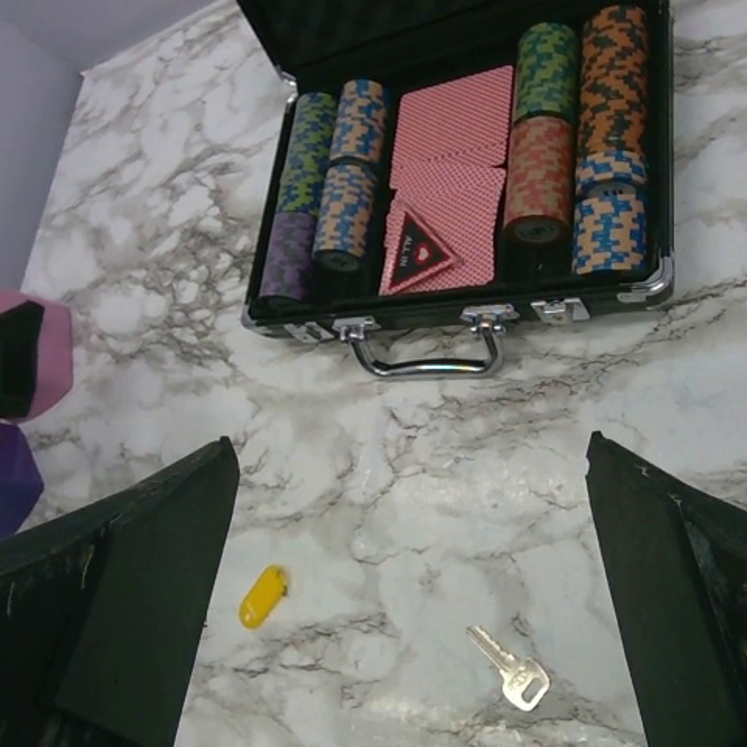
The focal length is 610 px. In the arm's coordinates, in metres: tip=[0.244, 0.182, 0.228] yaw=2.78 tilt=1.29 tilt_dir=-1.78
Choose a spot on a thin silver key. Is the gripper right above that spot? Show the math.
Thin silver key: pixel (522, 676)
Going straight down, the gripper lands at: (617, 542)
Gap right in the picture ≈ -0.058 m
Gap up in the picture ≈ -0.066 m
Picture right, in the arm's axes = (cos(yaw), sin(yaw)) = (cos(2.78), sin(2.78)) = (-0.935, 0.354)
Picture up, in the arm's axes = (-sin(yaw), cos(yaw)) = (-0.354, -0.935)
Move = gap right × picture right + gap up × picture up = -0.058 × (-0.935, 0.354) + (-0.066) × (-0.354, -0.935) = (0.078, 0.041) m
Target = tip + move = (0.244, 0.182) + (0.078, 0.041) = (0.322, 0.223) m
Distance to move = √(0.078² + 0.041²) = 0.088 m
Lined up (within 0.02 m)? 0.088 ≥ 0.02, so no
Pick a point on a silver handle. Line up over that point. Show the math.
Silver handle: pixel (487, 326)
Going straight down, the gripper lands at: (617, 542)
Gap right in the picture ≈ -0.051 m
Gap up in the picture ≈ 0.123 m
Picture right, in the arm's axes = (cos(yaw), sin(yaw)) = (cos(2.78), sin(2.78)) = (-0.935, 0.354)
Picture up, in the arm's axes = (-sin(yaw), cos(yaw)) = (-0.354, -0.935)
Move = gap right × picture right + gap up × picture up = -0.051 × (-0.935, 0.354) + 0.123 × (-0.354, -0.935) = (0.004, -0.133) m
Target = tip + move = (0.244, 0.182) + (0.004, -0.133) = (0.248, 0.049) m
Distance to move = √(0.004² + (-0.133)²) = 0.133 m
Lined up before moving (within 0.02 m)? 0.133 ≥ 0.02, so no
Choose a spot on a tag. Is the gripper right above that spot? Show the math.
Tag: pixel (422, 256)
Going straight down, the gripper lands at: (617, 542)
Gap right in the picture ≈ -0.097 m
Gap up in the picture ≈ 0.189 m
Picture right, in the arm's axes = (cos(yaw), sin(yaw)) = (cos(2.78), sin(2.78)) = (-0.935, 0.354)
Picture up, in the arm's axes = (-sin(yaw), cos(yaw)) = (-0.354, -0.935)
Move = gap right × picture right + gap up × picture up = -0.097 × (-0.935, 0.354) + 0.189 × (-0.354, -0.935) = (0.024, -0.211) m
Target = tip + move = (0.244, 0.182) + (0.024, -0.211) = (0.268, -0.029) m
Distance to move = √(0.024² + (-0.211)²) = 0.212 m
Lined up (within 0.02 m)? 0.212 ≥ 0.02, so no
